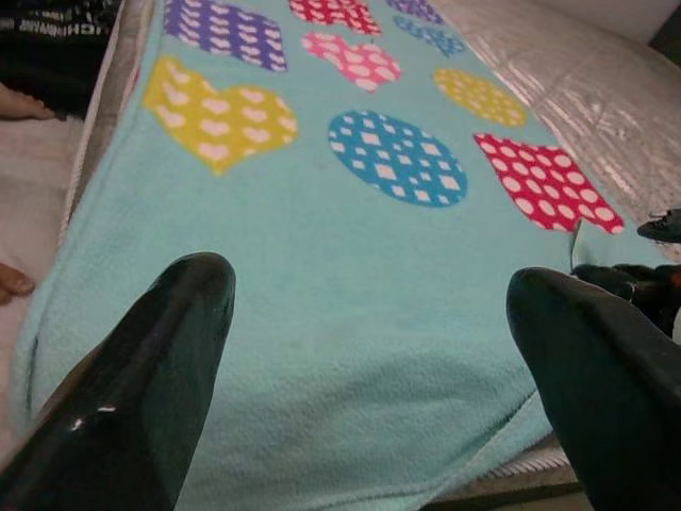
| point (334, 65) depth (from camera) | 45.4 cm |
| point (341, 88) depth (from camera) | 42.2 cm |
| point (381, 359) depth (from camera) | 21.0 cm |
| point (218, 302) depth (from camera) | 8.9 cm |
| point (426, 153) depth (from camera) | 39.2 cm |
